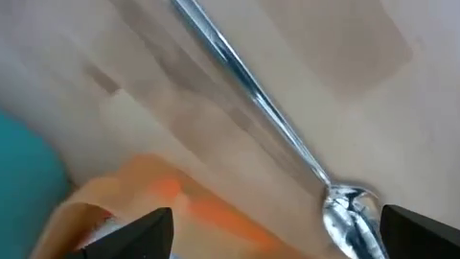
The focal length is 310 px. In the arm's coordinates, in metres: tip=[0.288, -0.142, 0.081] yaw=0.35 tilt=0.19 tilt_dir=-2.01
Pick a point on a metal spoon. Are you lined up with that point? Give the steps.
Metal spoon: pixel (266, 105)
Where the gripper would land: (293, 133)
Error right in the picture ≈ -0.015 m
Error up in the picture ≈ 0.016 m
Picture right, in the arm's axes = (cos(yaw), sin(yaw)) = (cos(0.35), sin(0.35)) = (0.939, 0.343)
Picture up, in the arm's axes = (-sin(yaw), cos(yaw)) = (-0.343, 0.939)
Move = error right × picture right + error up × picture up = -0.015 × (0.939, 0.343) + 0.016 × (-0.343, 0.939) = (-0.020, 0.010) m
Goal = tip + move = (0.288, -0.142) + (-0.020, 0.010) = (0.268, -0.132) m
Length of the move = √((-0.020)² + 0.010²) = 0.022 m
Lined up (within 0.02 m)? 0.022 ≥ 0.02, so no
